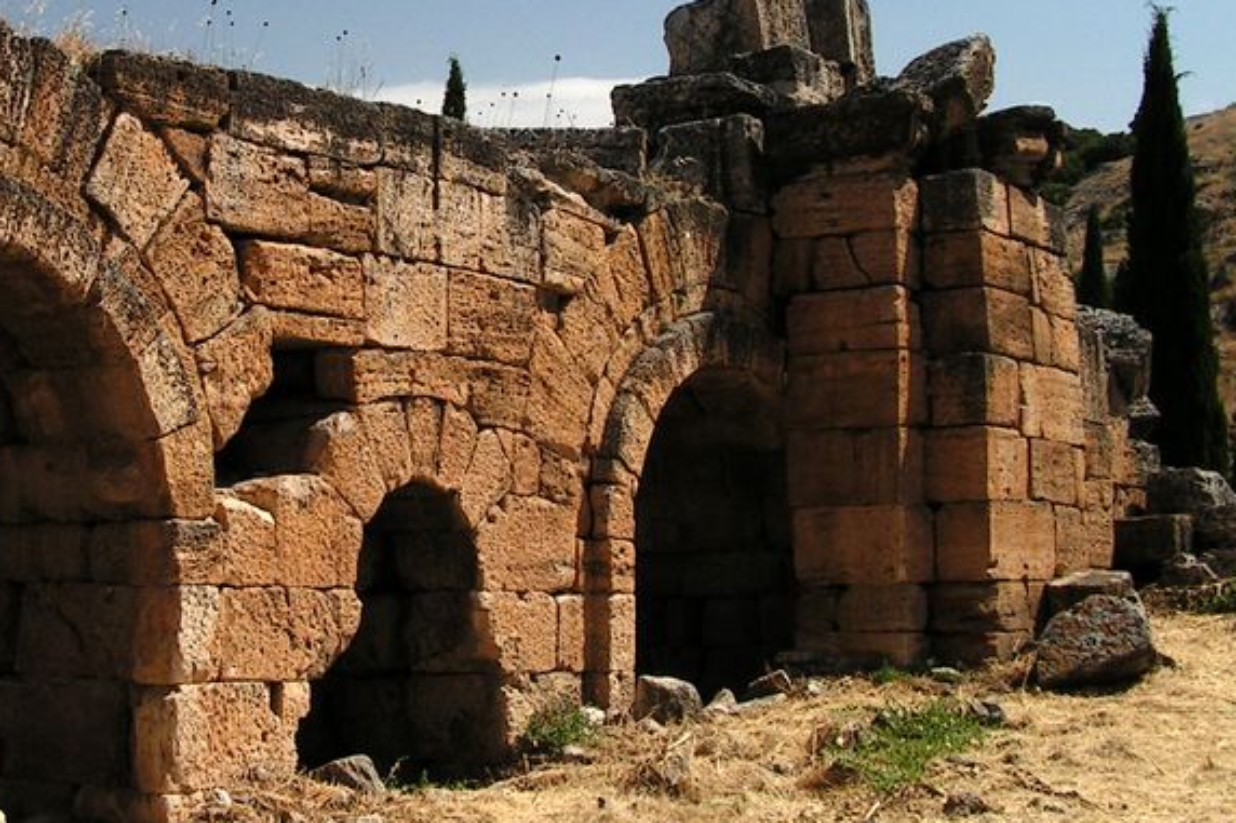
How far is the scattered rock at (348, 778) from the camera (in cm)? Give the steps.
Edge pixels: (312, 769), (385, 792)
Real size ≈ 35.7 cm
Size in pixels = √((385 − 312)² + (792 − 769)²) = 77 px
Focal length ≈ 2180 px
Depth = focal length × real size / size in pixels = 2180 × 35.7 / 77 = 1010.7 cm
